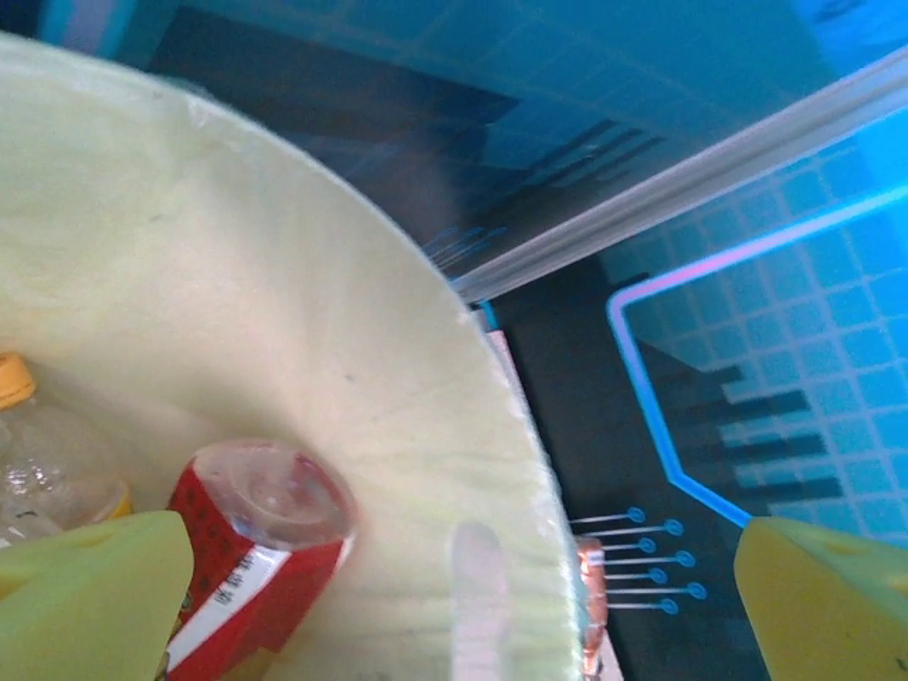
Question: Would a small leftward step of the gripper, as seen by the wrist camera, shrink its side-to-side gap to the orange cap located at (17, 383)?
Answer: Yes

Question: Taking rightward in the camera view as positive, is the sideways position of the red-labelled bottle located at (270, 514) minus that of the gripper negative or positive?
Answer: Negative

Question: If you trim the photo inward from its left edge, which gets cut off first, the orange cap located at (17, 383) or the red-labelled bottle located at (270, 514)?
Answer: The orange cap

